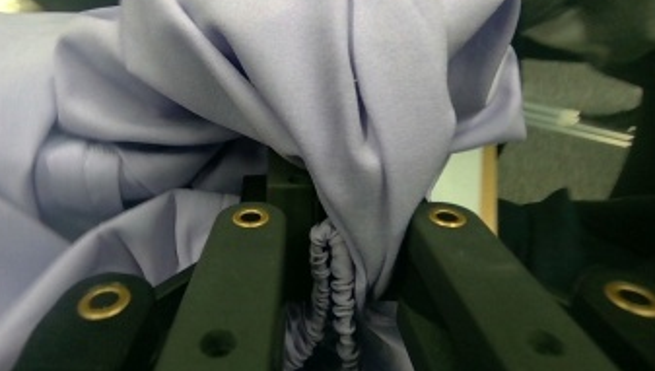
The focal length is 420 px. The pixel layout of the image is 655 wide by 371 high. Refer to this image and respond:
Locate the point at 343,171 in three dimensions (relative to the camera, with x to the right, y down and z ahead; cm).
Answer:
(0.3, -0.3, 7.8)

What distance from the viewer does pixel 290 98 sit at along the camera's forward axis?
0.075 meters

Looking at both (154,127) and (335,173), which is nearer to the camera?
(335,173)

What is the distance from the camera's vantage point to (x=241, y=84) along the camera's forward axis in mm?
80

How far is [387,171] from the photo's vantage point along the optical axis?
78 millimetres

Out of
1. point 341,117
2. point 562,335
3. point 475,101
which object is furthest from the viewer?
point 475,101

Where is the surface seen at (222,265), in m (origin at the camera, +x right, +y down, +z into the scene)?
(-0.016, 0.012, 0.063)

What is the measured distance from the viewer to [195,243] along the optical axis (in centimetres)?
12.0

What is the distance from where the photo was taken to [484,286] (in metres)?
0.062

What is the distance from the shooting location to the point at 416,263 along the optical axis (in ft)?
0.252

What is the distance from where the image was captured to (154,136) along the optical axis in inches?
4.48

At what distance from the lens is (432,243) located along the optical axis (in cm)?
7.3

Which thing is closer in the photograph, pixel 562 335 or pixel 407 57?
pixel 562 335

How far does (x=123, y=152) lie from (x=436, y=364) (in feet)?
0.319

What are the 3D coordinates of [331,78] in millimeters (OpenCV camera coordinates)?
(1, -19, 74)

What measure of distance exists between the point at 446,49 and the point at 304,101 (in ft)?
0.092

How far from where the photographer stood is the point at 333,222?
0.084 m

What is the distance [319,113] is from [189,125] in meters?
0.053

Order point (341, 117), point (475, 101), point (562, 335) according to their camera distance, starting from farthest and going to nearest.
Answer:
point (475, 101) → point (341, 117) → point (562, 335)

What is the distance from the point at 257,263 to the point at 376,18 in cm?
4.6

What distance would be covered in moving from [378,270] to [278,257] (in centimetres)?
2.7

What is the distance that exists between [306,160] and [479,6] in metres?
0.046

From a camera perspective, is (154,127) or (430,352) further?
(154,127)
